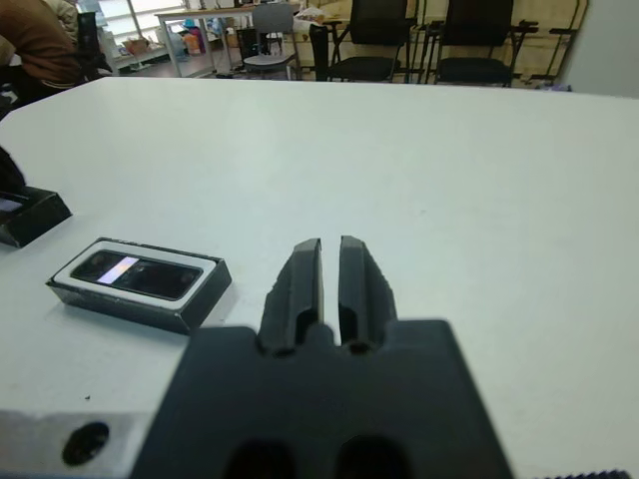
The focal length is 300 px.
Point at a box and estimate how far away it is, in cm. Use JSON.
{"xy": [181, 316], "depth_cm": 16.9}
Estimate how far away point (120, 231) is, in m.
0.265
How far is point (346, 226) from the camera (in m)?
0.257
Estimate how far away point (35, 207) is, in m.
0.258
